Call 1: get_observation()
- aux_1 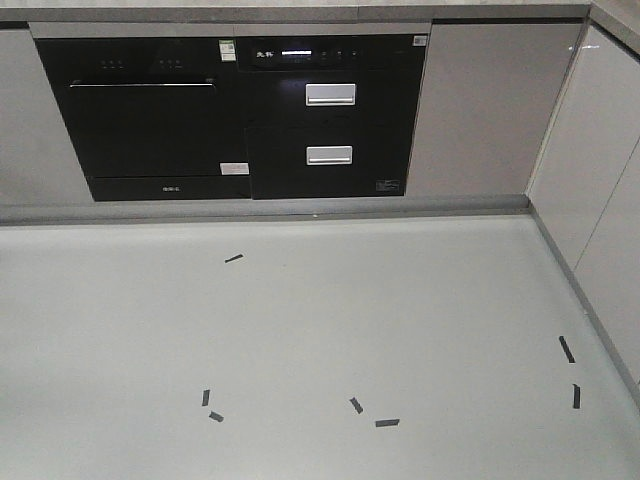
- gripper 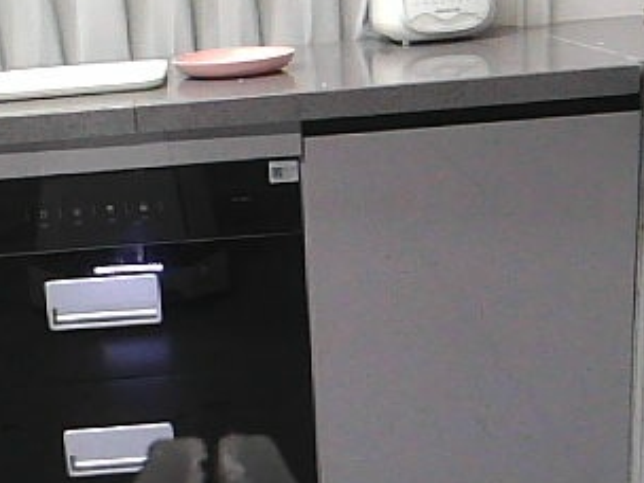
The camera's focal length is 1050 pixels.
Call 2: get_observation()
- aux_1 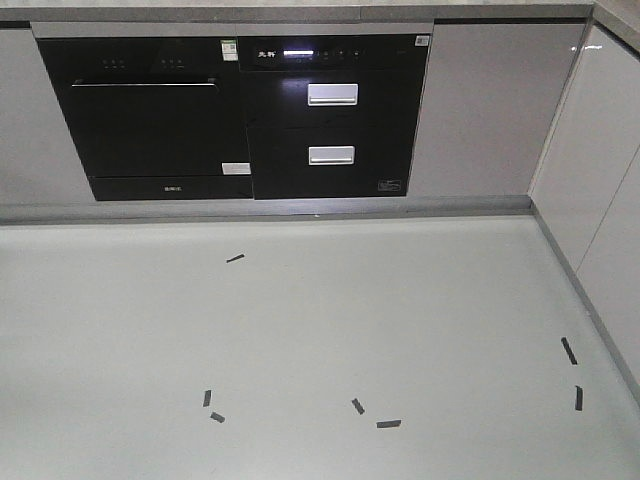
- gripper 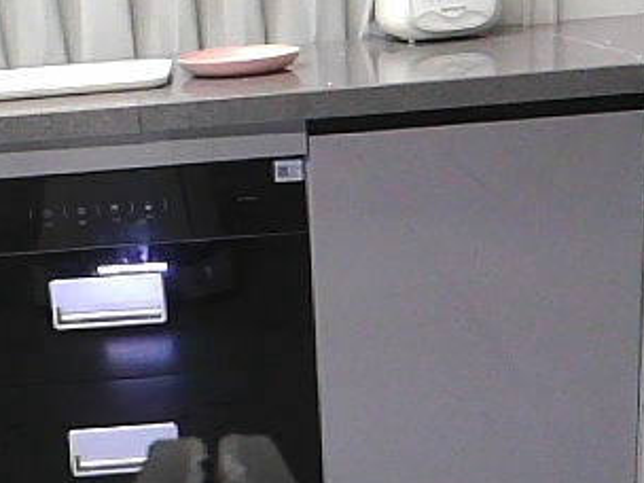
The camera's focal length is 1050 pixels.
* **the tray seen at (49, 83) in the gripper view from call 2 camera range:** 1.62 m
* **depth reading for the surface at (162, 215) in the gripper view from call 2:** 1.47 m
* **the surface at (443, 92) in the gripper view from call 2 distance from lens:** 1.44 m
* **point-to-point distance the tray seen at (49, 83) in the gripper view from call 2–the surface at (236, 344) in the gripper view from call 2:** 0.51 m
